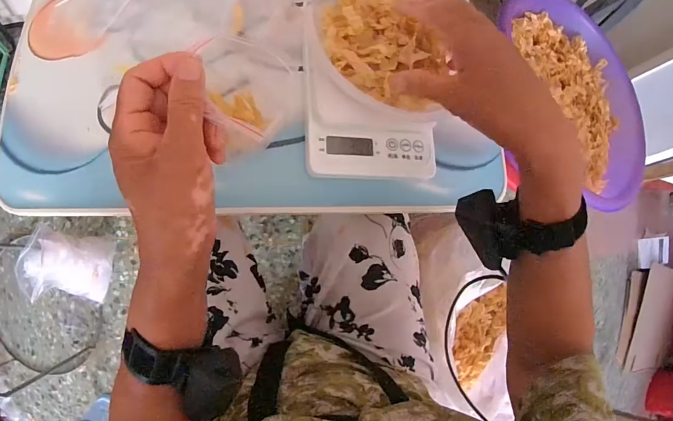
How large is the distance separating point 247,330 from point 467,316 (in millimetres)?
419

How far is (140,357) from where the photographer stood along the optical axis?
8.79 inches

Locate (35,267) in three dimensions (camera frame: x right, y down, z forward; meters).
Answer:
(-0.563, 0.116, 0.533)

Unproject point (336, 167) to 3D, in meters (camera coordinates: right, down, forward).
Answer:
(0.001, -0.040, 0.350)

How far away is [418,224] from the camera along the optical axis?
0.576m

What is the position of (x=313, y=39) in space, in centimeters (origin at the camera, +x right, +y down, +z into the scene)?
(-2.0, -17.6, 35.9)

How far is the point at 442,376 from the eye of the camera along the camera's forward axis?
19.66 inches

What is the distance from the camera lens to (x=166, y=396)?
230mm

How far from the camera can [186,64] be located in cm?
20.5

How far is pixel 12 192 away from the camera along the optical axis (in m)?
0.272

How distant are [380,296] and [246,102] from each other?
27.7cm

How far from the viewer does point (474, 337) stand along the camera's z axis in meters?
0.646

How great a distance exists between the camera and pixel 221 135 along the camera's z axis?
0.228 metres

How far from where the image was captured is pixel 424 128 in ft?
1.257
